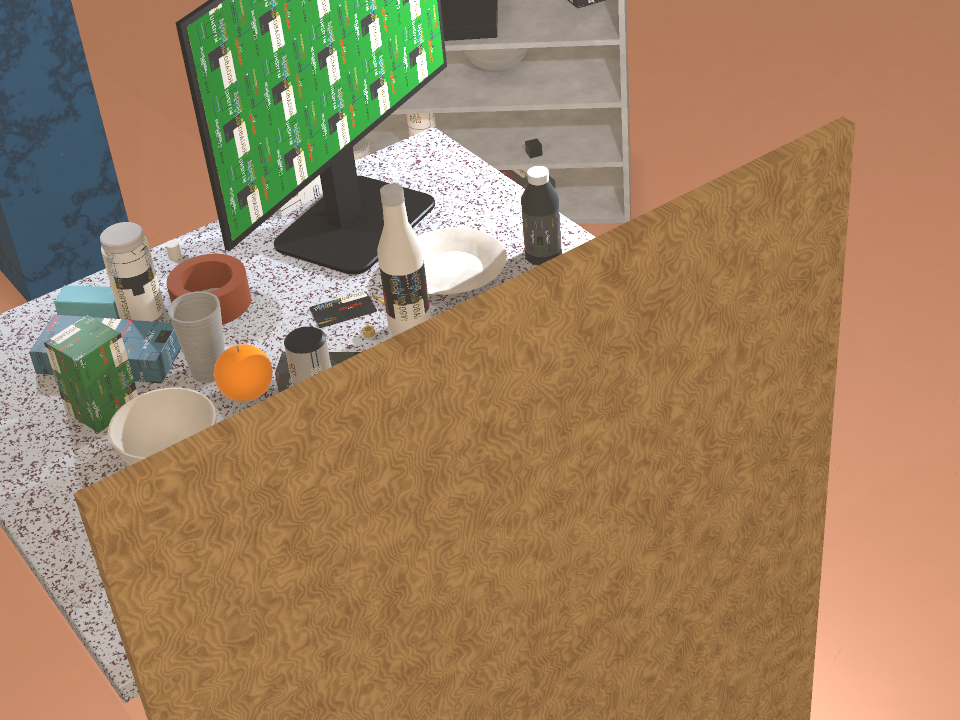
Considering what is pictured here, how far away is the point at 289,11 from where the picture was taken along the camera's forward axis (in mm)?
2157

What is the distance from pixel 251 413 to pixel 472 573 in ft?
1.337

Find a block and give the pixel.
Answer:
(86, 302)

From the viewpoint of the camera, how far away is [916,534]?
303.5 centimetres

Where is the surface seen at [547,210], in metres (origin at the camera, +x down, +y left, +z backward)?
(-0.210, -0.095, -2.275)

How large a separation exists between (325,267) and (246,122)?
0.302 meters

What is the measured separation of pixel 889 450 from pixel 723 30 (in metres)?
1.795

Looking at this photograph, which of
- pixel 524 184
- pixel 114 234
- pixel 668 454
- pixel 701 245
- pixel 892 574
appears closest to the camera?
pixel 701 245

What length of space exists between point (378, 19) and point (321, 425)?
962mm

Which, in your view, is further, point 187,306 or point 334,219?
point 334,219

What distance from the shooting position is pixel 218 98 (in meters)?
2.080

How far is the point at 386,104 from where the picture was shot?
7.947 feet

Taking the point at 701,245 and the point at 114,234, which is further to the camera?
the point at 114,234

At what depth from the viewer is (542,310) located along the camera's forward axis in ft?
5.454

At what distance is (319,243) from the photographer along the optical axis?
2.405 meters

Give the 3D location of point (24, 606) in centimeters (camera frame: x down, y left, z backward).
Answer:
(46.8, 86.5, -307.5)

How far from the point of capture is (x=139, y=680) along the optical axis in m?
1.579

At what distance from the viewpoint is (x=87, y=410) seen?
2.106 meters
